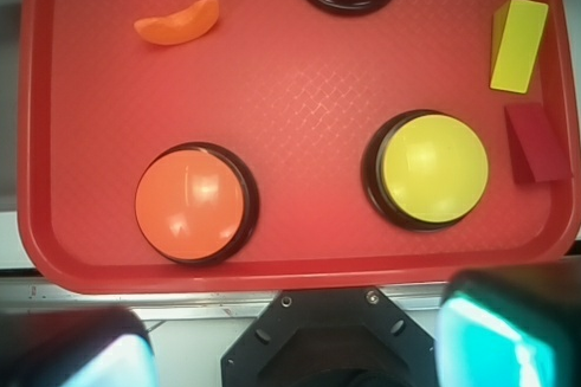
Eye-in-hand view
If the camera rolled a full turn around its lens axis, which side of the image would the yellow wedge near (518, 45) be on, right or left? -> right
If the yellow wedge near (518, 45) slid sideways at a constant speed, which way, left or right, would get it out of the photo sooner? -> right
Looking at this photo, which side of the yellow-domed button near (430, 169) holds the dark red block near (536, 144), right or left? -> right
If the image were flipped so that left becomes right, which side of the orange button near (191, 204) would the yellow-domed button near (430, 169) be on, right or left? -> left
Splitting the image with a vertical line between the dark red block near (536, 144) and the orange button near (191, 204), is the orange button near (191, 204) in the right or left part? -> left
